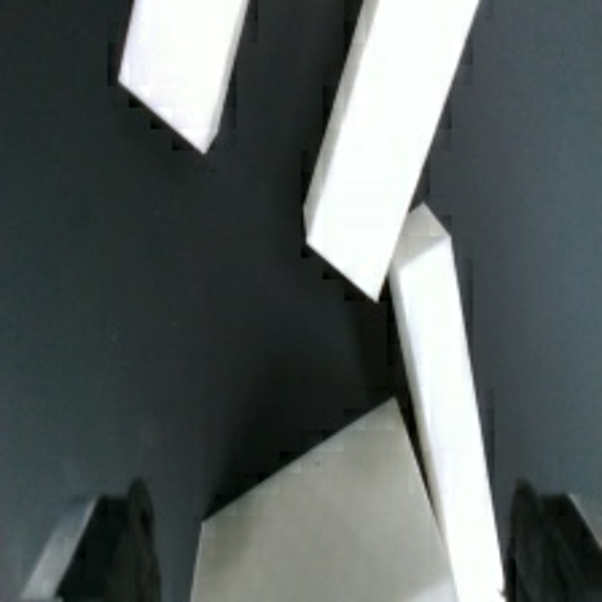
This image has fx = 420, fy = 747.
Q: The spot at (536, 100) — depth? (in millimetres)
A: 181
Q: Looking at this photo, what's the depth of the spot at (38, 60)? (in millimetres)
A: 167
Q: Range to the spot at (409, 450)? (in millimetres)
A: 177
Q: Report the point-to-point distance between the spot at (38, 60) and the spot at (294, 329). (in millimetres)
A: 120
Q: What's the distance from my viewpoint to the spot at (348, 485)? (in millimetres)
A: 180
